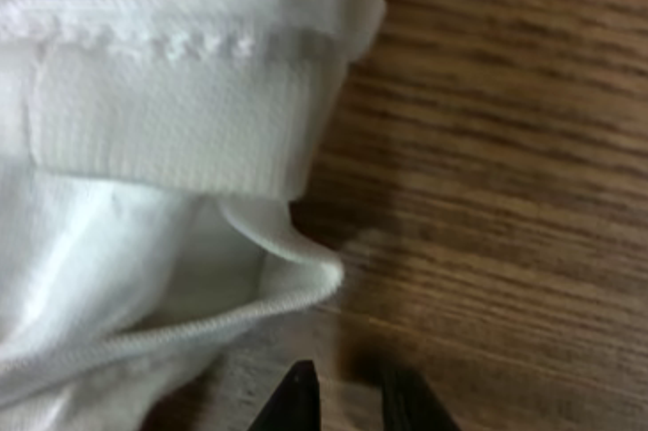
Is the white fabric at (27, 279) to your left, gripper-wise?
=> yep
